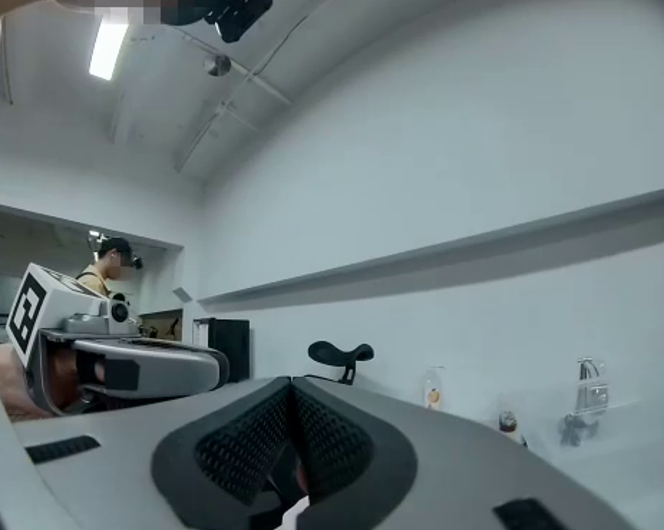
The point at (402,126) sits 100 centimeters from the camera.
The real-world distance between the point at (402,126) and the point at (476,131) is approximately 36 centimeters.
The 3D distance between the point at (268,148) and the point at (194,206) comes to 134 centimeters.
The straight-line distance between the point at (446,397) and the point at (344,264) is 75 centimeters.
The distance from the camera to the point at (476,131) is 78 centimeters.
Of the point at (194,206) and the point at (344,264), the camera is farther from the point at (194,206).
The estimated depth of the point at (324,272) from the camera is 117 centimeters.
